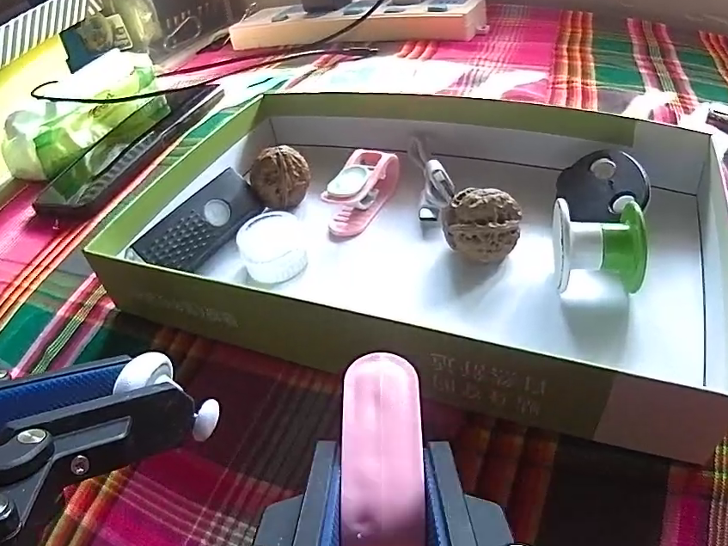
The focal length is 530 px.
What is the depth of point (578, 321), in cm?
17.8
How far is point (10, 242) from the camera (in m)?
0.299
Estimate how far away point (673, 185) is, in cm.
21.5
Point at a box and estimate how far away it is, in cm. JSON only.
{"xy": [415, 289], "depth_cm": 20.1}
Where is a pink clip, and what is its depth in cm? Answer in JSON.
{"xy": [382, 417], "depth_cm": 11.6}
